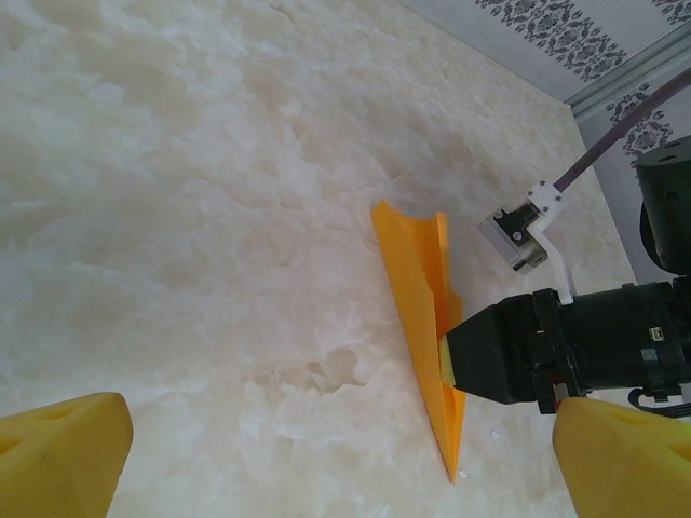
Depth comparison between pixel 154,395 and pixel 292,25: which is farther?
pixel 292,25
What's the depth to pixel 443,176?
approx. 16.9 in
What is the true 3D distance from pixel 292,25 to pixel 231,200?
approx. 7.8 in
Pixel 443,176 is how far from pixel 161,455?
approx. 13.7 in
